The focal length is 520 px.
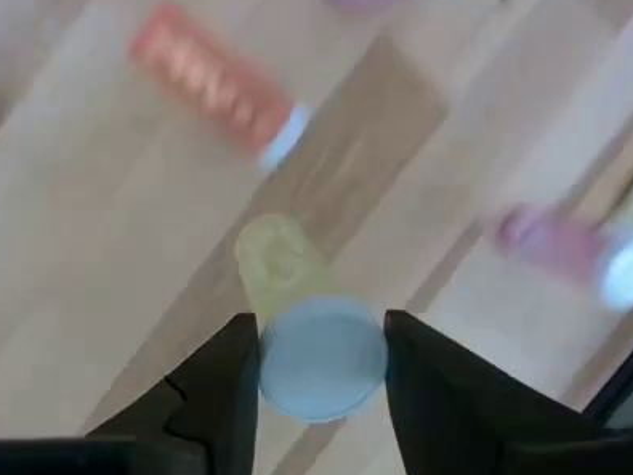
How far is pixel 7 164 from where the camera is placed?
172mm

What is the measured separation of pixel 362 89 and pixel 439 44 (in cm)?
3.8

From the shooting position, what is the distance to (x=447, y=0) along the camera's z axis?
0.699ft

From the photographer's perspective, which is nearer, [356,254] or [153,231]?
[153,231]

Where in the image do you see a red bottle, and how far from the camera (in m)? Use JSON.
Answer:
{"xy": [217, 77], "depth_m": 0.189}

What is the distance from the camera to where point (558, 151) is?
251 millimetres

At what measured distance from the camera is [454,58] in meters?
0.221

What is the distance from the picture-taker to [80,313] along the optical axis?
0.637 feet

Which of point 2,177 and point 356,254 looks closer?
point 2,177

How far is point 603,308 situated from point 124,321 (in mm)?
245

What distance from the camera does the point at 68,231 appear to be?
185 millimetres

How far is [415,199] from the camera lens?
0.232 metres

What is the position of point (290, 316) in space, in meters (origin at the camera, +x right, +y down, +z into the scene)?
(-0.005, 0.015, 0.096)

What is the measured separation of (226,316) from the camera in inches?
8.48

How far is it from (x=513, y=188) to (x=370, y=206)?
72mm

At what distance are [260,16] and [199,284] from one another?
4.13 inches

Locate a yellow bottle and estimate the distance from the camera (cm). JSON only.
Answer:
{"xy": [303, 339], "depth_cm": 9.7}

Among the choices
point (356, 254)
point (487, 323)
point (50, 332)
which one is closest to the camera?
point (50, 332)

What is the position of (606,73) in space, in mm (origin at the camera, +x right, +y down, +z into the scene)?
(131, -75, 249)
